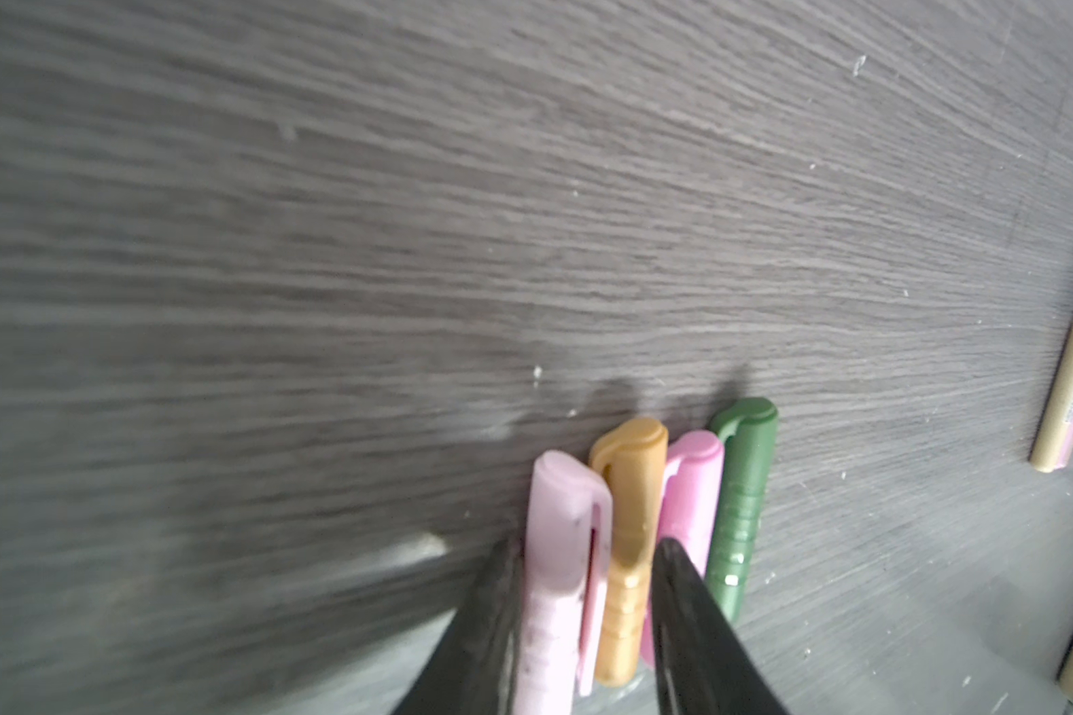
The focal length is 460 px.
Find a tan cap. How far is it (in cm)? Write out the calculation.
Location: (627, 470)
Edge pixels: (601, 685), (632, 419)
Size in the image = √((632 - 601)² + (685 - 419)²) = 268 px
Actual size ≈ 5.7 cm
Depth = focal length · actual size / size in the image = 460 · 5.7 / 268 = 9.8 cm
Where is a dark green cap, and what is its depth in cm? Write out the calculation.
Location: (745, 483)
Edge pixels: (739, 612), (744, 398)
Size in the image = √((744 - 739)² + (612 - 398)²) = 214 px
Actual size ≈ 5.5 cm
Depth = focal length · actual size / size in the image = 460 · 5.5 / 214 = 11.8 cm
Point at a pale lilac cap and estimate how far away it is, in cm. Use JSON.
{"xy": [561, 519], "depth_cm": 8.8}
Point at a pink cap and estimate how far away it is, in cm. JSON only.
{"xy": [692, 505], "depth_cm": 10.7}
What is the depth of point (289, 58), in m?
0.063
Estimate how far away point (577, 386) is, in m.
0.098
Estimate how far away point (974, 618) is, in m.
0.277
